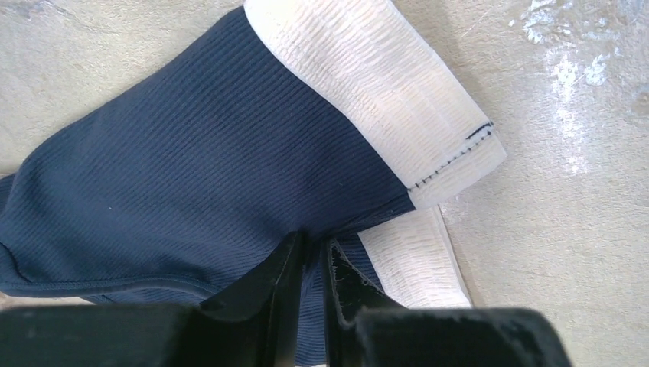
Taking depth into account, what's the distance between the point at column 249, row 315 and the point at column 438, row 241?

4.0 in

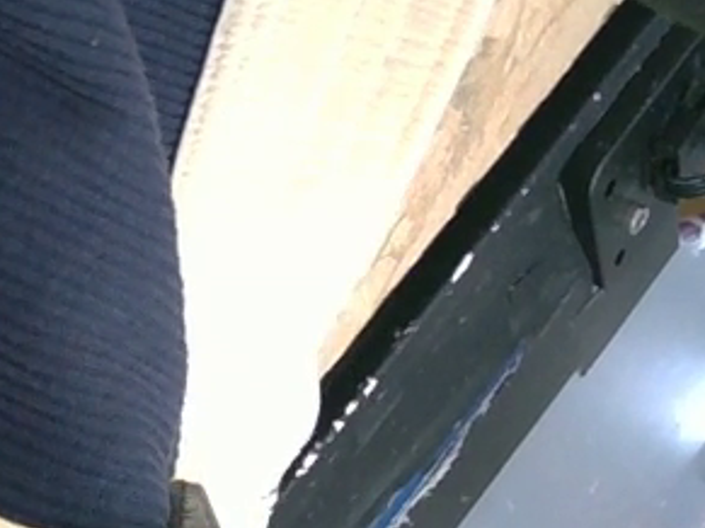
Taking depth into account, what's the distance between the point at column 560, row 504 and the point at column 122, row 88?

15.4 in

